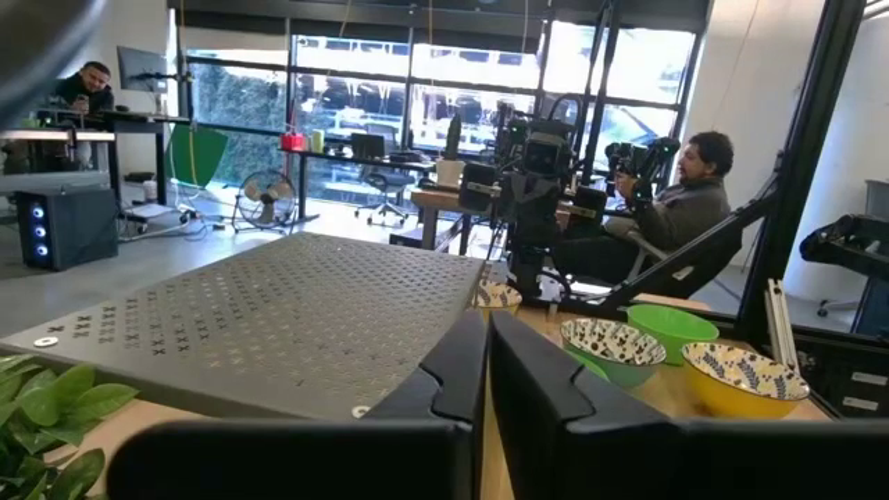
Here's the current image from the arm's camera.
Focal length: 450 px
Query: What's the spacing between the jaw tips and the patterned bowl at 724,384?
Result: Roughly 44.7 centimeters.
